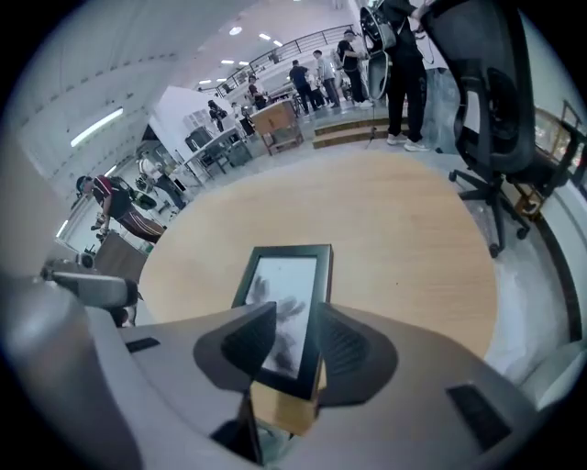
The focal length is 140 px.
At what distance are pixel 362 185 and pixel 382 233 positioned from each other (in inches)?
4.26

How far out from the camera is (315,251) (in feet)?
0.608

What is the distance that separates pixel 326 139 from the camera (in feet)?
5.240

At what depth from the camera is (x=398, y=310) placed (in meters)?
0.115

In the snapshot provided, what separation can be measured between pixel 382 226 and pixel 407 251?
48 mm

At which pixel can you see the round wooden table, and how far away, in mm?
[412, 229], 154 mm

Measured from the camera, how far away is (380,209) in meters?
0.189

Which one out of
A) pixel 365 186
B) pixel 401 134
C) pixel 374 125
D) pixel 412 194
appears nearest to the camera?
pixel 412 194

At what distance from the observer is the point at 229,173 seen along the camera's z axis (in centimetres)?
273.3

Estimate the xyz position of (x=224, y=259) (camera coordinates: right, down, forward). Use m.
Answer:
(-0.140, 0.043, 0.251)

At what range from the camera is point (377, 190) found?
211 mm

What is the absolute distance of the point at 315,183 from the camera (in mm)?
284

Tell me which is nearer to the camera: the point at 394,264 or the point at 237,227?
the point at 394,264

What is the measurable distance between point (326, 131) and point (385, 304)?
2.299m

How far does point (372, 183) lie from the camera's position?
0.225 metres

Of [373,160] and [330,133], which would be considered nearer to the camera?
[373,160]

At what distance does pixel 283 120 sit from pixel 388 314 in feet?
8.110

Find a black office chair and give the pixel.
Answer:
(486, 83)

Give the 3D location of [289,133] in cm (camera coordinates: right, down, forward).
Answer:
(-11.1, -172.7, 198.3)
